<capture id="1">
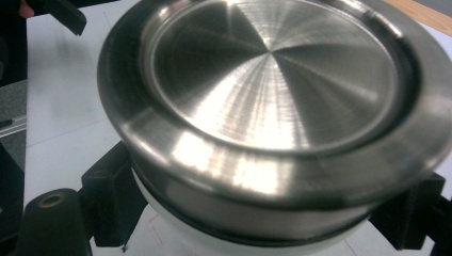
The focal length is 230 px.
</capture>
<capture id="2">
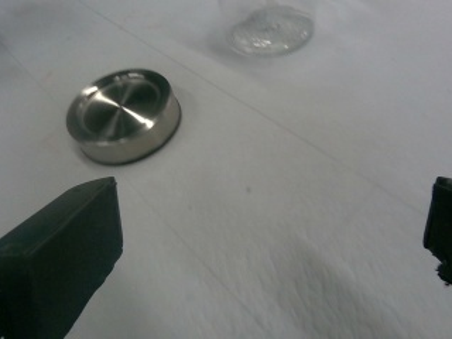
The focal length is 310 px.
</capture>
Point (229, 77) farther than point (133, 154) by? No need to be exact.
Approx. 0.04 metres.
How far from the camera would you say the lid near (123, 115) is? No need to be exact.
Approx. 0.20 metres.
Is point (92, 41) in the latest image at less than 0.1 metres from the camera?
No.
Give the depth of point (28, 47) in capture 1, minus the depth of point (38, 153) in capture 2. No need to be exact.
0.08 metres.
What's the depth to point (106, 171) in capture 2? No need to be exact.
Approx. 0.20 metres.
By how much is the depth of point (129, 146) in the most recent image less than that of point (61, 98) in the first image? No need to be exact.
0.06 metres.
